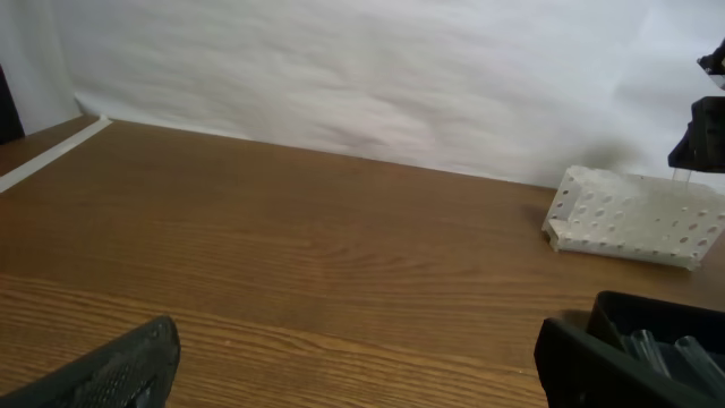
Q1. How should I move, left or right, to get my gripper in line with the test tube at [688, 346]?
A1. Right for the test tube at [688, 346].

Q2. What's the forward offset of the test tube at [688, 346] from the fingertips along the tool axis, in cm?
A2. Still 18.3 centimetres.

